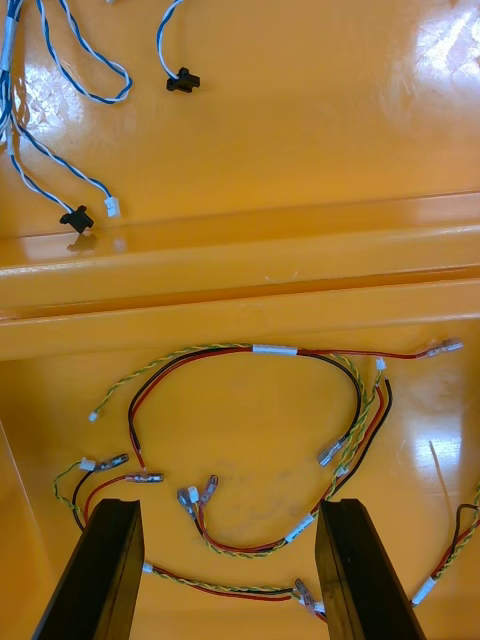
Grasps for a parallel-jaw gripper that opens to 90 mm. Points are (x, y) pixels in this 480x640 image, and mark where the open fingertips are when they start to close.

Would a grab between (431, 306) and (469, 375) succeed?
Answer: Yes

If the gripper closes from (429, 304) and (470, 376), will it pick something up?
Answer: Yes

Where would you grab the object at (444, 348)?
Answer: [[441, 321], [451, 369]]

